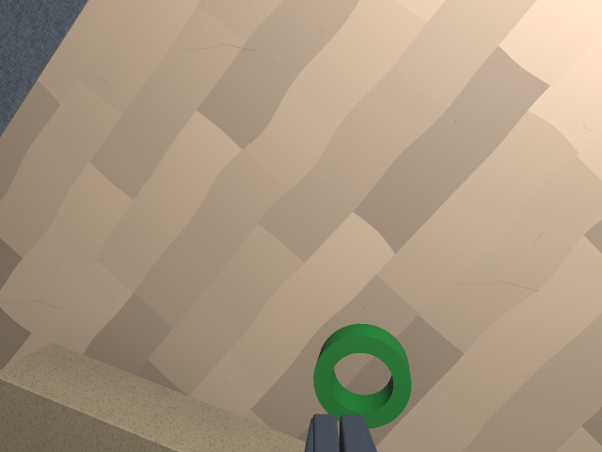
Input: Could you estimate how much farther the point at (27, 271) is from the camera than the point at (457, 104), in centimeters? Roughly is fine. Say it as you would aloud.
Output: Five centimetres.
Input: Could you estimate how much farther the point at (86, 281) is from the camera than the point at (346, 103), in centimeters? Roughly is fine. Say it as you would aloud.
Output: Four centimetres.
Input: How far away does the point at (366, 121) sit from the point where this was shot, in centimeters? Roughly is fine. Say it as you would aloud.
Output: Twenty-four centimetres.
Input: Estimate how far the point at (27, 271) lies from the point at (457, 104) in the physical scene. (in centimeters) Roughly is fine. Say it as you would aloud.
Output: Twenty-six centimetres.
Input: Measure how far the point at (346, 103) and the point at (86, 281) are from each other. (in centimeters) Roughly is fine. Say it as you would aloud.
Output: Eighteen centimetres.
